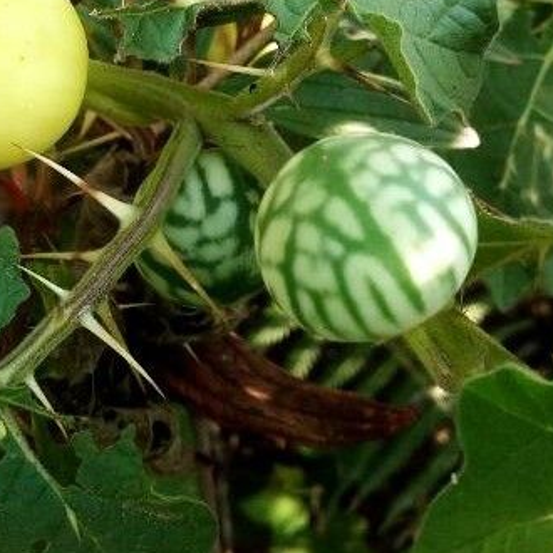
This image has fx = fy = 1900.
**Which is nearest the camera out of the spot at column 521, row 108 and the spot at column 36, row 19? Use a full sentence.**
Of the spot at column 521, row 108 and the spot at column 36, row 19, the one in front from the camera's view is the spot at column 36, row 19.

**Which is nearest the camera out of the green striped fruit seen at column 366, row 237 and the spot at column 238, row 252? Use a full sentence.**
Of the green striped fruit seen at column 366, row 237 and the spot at column 238, row 252, the one in front from the camera's view is the green striped fruit seen at column 366, row 237.

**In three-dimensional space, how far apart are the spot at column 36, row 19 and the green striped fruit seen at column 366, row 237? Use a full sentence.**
The direct distance between the spot at column 36, row 19 and the green striped fruit seen at column 366, row 237 works out to 5.3 centimeters.

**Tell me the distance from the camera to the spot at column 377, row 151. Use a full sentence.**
The spot at column 377, row 151 appears at a camera distance of 24.1 centimeters.

